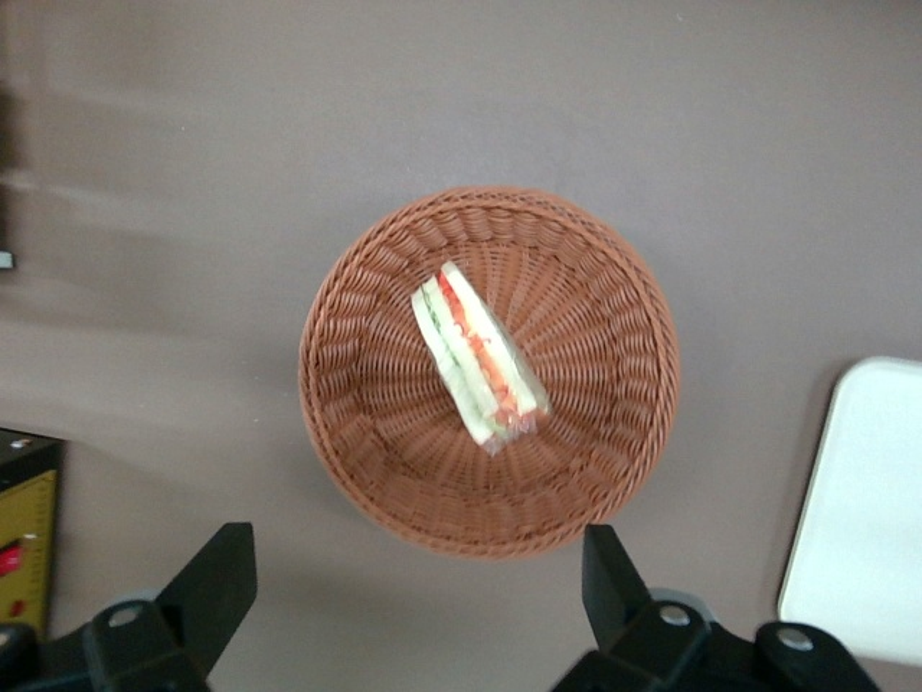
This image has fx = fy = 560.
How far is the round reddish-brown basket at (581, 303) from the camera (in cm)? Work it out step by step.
Real size ≈ 28.9 cm
Edge pixels: (300, 372), (677, 372)
Apparent size = 677 − 300 = 377 px
Distance = focal length × real size ÷ apparent size = 560 × 28.9 ÷ 377 = 42.9 cm
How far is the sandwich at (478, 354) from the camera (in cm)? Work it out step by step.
Real size ≈ 5.5 cm
Edge pixels: (442, 379), (507, 335)
Apparent size = √((507 − 442)² + (379 − 335)²) = 78 px
Distance = focal length × real size ÷ apparent size = 560 × 5.5 ÷ 78 = 39.5 cm
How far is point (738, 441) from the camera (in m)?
0.487
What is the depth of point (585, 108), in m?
0.451
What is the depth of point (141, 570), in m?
0.518
